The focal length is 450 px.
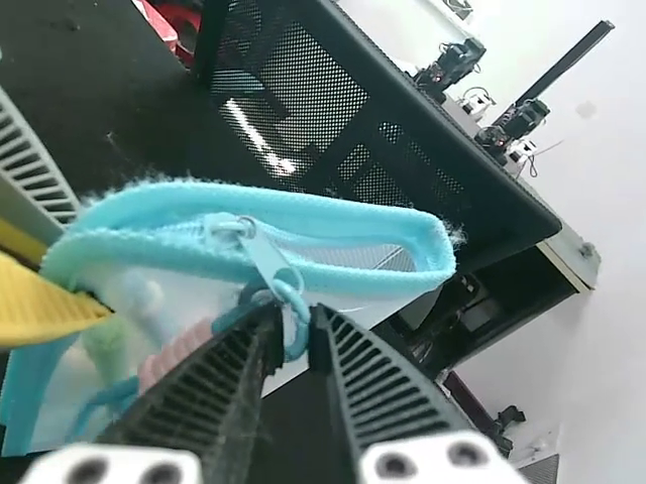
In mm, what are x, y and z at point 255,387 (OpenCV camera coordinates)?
(-18, 34, 105)

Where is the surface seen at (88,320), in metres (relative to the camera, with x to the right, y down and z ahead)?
(-0.068, 0.022, 0.128)

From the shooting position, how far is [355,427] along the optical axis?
3.37 inches

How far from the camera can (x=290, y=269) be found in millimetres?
129

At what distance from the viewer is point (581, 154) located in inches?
60.88

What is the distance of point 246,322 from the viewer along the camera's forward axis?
0.385 feet

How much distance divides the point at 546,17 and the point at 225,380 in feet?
6.639

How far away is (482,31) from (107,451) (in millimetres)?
2088

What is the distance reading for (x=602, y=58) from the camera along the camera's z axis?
157.9 centimetres

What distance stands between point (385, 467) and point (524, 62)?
194.1 centimetres

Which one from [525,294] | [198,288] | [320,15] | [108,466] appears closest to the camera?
[108,466]

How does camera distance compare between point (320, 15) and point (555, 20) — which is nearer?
point (320, 15)

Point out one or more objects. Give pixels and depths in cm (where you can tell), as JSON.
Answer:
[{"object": "zip slider", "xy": [263, 259], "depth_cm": 12.7}, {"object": "dark mesh cabinet", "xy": [333, 111]}, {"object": "pouch", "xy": [333, 216]}]

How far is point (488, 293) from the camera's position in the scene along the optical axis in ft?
4.801

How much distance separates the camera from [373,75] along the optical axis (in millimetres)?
462

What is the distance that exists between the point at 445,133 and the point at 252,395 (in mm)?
401

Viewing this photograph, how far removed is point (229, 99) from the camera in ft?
1.877

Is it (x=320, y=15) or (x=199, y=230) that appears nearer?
(x=199, y=230)
